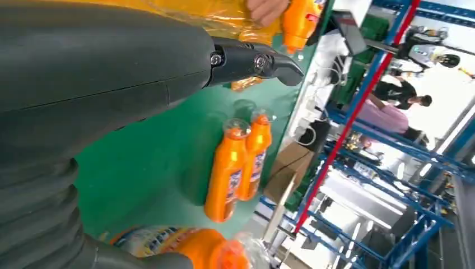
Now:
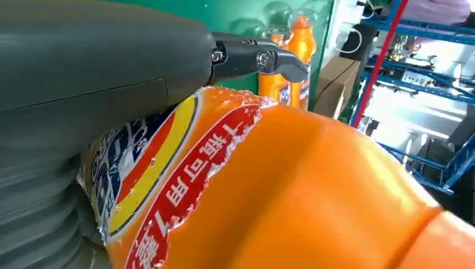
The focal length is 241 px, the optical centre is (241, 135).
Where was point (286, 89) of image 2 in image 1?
[237, 174]
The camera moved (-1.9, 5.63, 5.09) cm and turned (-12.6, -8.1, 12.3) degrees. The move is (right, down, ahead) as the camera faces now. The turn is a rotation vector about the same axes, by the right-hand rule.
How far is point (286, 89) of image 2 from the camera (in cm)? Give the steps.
Match in image 1: (237, 174)
Lens distortion: small
Corrected for the turn = (237, 174) rotated by (12.6, 8.1, -12.3) degrees = (274, 117)
Shift in y = 117 - 89 = 28 px
Pixels from centre = 117 - 135 = -18 px
Depth = (focal length * move down - pixels from centre * move ahead) / shift = (241 * 5.63 - (-18) * 5.09) / 28 = (1356.83 - (-91.62)) / 28 = 1448.45 / 28 = 51.7 cm
